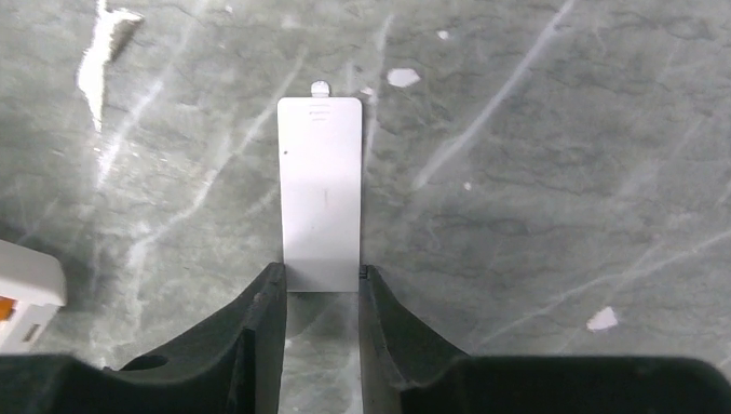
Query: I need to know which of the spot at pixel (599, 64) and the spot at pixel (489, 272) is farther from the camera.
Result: The spot at pixel (489, 272).
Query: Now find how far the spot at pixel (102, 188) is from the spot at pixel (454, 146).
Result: About 0.108 meters.
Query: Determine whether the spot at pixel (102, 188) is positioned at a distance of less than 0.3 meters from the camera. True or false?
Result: True.
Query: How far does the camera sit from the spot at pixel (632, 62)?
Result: About 0.135 meters.
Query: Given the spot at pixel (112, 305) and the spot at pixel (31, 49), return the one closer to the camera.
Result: The spot at pixel (31, 49).
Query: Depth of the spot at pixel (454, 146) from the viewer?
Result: About 0.140 meters.
